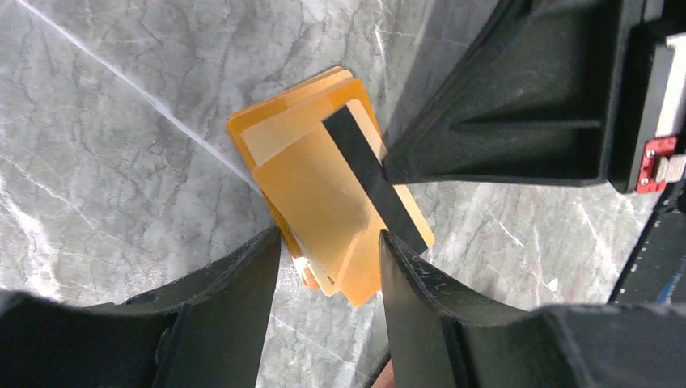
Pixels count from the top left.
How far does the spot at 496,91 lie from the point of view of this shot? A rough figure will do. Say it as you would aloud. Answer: five inches
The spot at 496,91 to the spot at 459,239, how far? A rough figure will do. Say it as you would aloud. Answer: four inches
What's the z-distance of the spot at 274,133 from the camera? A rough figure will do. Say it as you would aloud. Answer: five inches
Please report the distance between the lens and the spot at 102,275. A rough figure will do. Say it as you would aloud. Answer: five inches
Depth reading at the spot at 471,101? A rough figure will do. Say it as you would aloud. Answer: five inches
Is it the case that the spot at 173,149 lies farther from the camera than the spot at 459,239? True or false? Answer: false
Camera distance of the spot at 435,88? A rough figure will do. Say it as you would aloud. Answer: six inches
